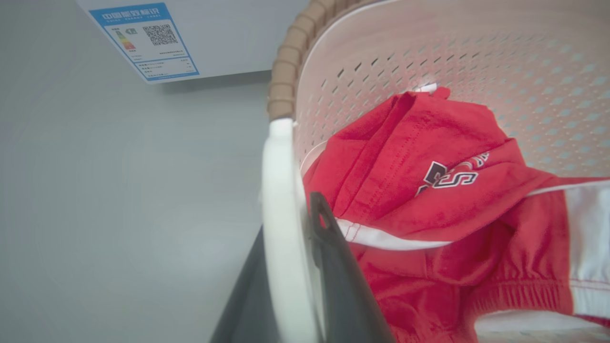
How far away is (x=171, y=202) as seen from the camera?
0.304m

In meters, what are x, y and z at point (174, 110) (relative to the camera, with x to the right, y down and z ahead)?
(-0.186, -0.104, 0.328)

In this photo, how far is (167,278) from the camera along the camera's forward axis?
0.286 m

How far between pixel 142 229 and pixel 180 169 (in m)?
0.090

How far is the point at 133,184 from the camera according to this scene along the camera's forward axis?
0.992 ft

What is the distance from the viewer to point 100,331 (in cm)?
26.6

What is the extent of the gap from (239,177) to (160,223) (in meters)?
0.116

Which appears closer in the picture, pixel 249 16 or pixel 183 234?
pixel 249 16

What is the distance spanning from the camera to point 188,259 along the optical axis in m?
0.294

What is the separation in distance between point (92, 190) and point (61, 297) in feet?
0.445

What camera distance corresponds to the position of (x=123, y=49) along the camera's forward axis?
232 millimetres

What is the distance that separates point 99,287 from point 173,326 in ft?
0.336

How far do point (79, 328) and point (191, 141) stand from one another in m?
0.268

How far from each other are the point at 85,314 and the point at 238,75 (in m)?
0.371

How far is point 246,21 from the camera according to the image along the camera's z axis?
0.232 metres

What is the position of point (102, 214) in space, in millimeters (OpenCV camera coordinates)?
(-261, 41, 291)

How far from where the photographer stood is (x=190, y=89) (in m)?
0.335

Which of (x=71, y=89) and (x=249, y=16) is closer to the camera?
(x=249, y=16)

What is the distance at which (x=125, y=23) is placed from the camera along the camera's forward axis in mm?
204

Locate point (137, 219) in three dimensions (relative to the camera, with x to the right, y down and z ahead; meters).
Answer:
(-0.216, 0.047, 0.295)

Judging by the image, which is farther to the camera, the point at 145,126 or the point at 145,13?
the point at 145,126
